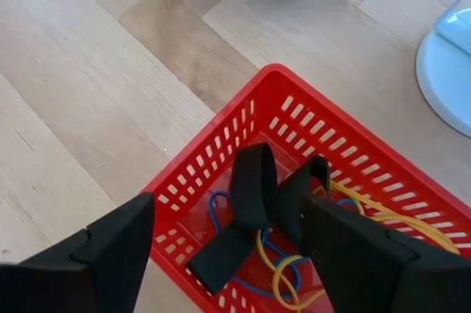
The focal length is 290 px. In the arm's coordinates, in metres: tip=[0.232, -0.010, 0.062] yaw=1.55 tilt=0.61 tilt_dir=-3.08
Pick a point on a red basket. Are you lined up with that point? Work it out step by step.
Red basket: at (213, 139)
Going straight down, the gripper lands at: (226, 214)
Error right in the picture ~ -0.008 m
Error up in the picture ~ 0.036 m
Picture right, in the arm's axes = (cos(yaw), sin(yaw)) = (cos(1.55), sin(1.55)) = (0.021, 1.000)
Picture up, in the arm's axes = (-sin(yaw), cos(yaw)) = (-1.000, 0.021)
Move = error right * picture right + error up * picture up = -0.008 * (0.021, 1.000) + 0.036 * (-1.000, 0.021) = (-0.036, -0.007) m
Goal = tip + move = (0.232, -0.010) + (-0.036, -0.007) = (0.196, -0.017) m
Distance to move = sqrt((-0.036)**2 + (-0.007)**2) = 0.037 m
Lined up (within 0.02 m)? 0.037 >= 0.02, so no
